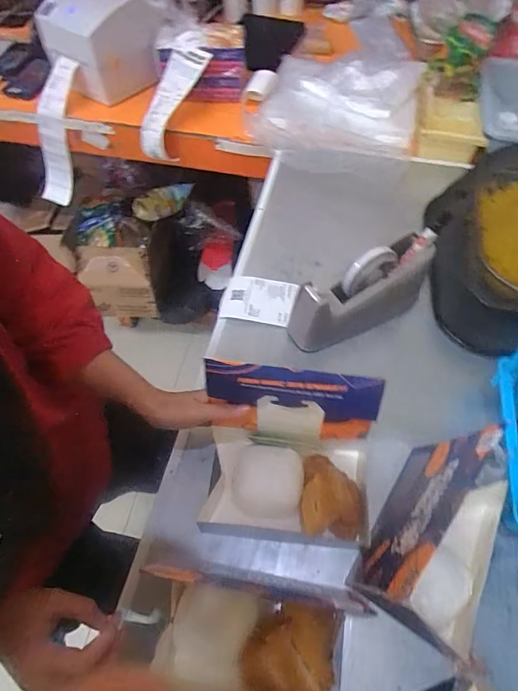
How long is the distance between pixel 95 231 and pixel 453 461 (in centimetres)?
122.8

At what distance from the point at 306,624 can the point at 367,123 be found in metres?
0.875

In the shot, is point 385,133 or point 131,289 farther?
point 131,289

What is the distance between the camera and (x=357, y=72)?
0.898 metres

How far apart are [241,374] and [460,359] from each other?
0.356 m

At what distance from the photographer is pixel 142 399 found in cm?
44.1

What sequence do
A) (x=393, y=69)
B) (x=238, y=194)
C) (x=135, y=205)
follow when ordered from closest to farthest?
(x=393, y=69)
(x=135, y=205)
(x=238, y=194)

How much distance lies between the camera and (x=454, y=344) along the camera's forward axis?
599 millimetres

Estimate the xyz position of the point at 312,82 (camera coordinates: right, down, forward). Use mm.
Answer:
(115, -561, 899)

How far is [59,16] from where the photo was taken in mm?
819

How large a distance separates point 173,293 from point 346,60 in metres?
0.849

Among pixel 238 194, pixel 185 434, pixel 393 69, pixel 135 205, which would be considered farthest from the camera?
pixel 238 194

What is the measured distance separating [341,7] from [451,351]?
3.315ft

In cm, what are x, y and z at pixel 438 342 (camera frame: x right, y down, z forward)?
(26.0, -0.4, 60.8)

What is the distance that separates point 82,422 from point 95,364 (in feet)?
0.544

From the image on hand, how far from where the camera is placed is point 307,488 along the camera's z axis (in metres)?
0.449

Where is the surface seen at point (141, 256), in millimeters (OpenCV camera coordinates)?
(-350, -264, 1252)

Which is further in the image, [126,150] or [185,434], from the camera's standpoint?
[126,150]

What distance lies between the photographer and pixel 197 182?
1.494m

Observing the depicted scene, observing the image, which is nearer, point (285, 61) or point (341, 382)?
point (341, 382)

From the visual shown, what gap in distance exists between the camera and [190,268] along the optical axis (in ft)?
4.794

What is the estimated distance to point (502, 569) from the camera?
44.7cm

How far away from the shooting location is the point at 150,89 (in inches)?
34.78
